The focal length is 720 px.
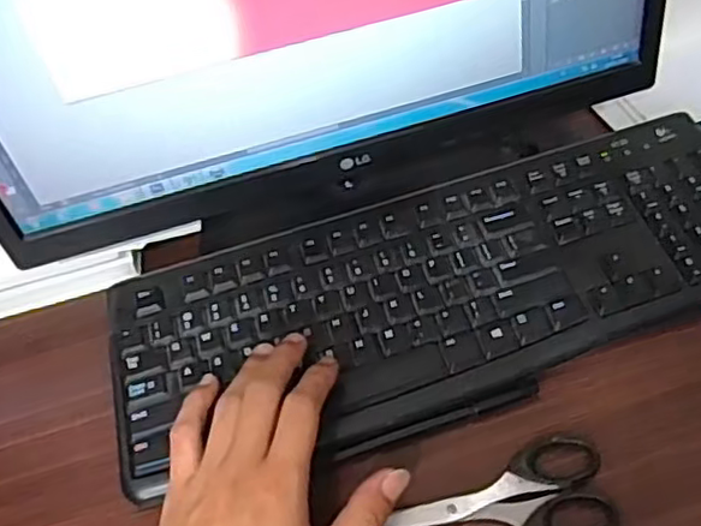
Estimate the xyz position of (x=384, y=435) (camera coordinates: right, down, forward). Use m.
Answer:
(0.021, 0.100, 0.435)

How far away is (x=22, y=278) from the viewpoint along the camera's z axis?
20.98 inches

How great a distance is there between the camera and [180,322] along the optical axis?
0.48 metres

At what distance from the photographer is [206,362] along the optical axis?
1.521 ft

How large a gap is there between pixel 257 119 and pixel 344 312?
0.13m

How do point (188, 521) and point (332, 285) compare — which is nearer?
point (188, 521)

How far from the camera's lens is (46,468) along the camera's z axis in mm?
470

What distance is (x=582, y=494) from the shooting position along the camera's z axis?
0.40m

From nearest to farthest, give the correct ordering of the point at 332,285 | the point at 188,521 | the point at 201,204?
the point at 188,521, the point at 332,285, the point at 201,204

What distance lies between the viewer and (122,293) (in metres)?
0.51

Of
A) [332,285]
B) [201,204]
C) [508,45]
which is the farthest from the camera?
[201,204]

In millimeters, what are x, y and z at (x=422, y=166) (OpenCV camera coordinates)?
(58, -77, 566)

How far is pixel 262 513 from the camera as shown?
0.37 m

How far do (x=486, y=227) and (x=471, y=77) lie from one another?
0.340 feet

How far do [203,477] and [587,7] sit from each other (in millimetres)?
349

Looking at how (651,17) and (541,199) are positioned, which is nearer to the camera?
(651,17)

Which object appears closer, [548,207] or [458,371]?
[458,371]

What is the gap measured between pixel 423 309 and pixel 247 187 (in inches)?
7.09

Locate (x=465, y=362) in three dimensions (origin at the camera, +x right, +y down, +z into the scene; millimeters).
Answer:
(71, 59, 443)

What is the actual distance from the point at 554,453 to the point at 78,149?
319 mm

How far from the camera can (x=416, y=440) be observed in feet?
1.43

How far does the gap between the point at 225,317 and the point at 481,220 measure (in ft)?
0.60

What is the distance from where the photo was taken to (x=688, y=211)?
1.564ft
